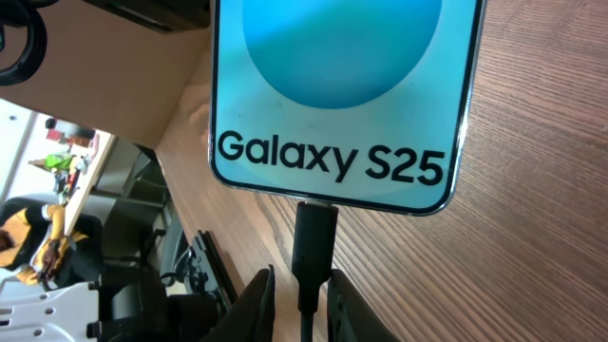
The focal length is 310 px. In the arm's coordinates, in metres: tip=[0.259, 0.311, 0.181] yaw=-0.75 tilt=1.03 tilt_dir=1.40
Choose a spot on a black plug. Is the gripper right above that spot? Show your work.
Black plug: at (315, 214)
Going straight down, the gripper lands at: (300, 283)
Offset right in the image ≈ 0.011 m
Offset up in the image ≈ 0.019 m
Image right, in the arm's axes = (cos(yaw), sin(yaw)) = (cos(-0.75), sin(-0.75)) = (0.732, -0.682)
Image up, in the arm's axes = (-sin(yaw), cos(yaw)) = (0.682, 0.732)
Move = offset right × image right + offset up × image up = 0.011 × (0.732, -0.682) + 0.019 × (0.682, 0.732) = (0.021, 0.006) m
New position = tip + move = (0.259, 0.311) + (0.021, 0.006) = (0.280, 0.317) m
Length of the move = √(0.021² + 0.006²) = 0.022 m
Lined up (within 0.02 m)? 0.022 ≥ 0.02, so no
